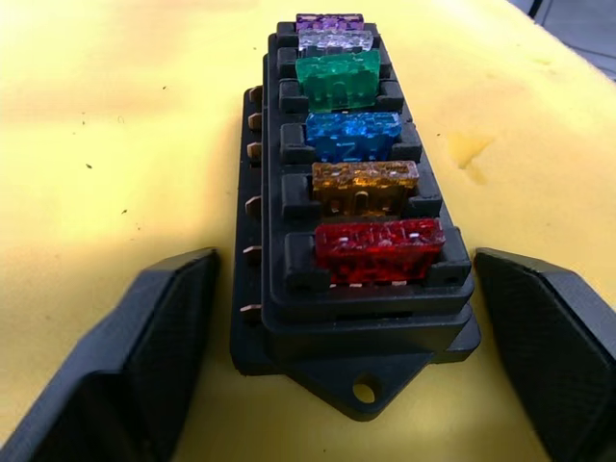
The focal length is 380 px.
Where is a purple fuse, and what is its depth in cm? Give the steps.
Position in the image: (304, 19)
Endpoints: (296, 22), (363, 22)
Span in the image = 363 − 296 = 67 px
True span ≈ 2.1 cm
Distance from the camera = focal length × true span ÷ span in the image = 380 × 2.1 ÷ 67 = 11.9 cm
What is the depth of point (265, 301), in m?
0.074
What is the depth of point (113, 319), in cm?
6.3
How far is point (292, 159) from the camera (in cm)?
9.3
